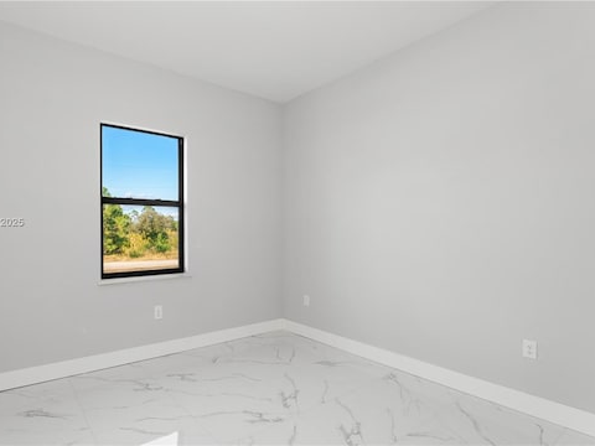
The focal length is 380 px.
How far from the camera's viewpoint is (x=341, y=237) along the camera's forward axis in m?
3.65

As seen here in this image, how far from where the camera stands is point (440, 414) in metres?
2.38

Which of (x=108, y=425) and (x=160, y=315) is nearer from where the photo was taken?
(x=108, y=425)

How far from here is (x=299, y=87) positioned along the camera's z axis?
152 inches

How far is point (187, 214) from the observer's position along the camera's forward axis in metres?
3.50

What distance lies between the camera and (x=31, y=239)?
2586 mm

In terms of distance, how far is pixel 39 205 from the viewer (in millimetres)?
2622

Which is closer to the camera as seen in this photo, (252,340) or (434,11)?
(434,11)

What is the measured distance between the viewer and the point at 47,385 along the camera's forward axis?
2.54 meters

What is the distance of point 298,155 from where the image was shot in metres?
4.13

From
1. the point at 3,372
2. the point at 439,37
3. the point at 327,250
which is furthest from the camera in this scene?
the point at 327,250

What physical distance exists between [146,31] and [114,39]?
0.97 feet

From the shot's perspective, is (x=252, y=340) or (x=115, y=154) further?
(x=252, y=340)

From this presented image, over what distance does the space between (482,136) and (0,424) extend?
3478 millimetres

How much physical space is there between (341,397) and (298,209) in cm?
205

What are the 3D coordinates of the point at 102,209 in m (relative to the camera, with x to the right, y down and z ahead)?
(-1.64, -0.11, 3.03)

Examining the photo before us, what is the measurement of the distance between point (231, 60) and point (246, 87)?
599 mm

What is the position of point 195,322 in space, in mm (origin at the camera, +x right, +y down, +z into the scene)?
(-982, 951, 3524)

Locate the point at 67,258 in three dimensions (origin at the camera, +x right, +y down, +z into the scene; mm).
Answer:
(-1773, 272, 2752)

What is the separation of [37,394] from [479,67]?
3724 mm

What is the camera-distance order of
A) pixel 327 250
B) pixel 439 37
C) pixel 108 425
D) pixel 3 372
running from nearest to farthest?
pixel 108 425, pixel 3 372, pixel 439 37, pixel 327 250

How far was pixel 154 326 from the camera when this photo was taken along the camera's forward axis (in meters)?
3.24

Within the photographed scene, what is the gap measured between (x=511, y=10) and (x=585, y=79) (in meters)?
0.67
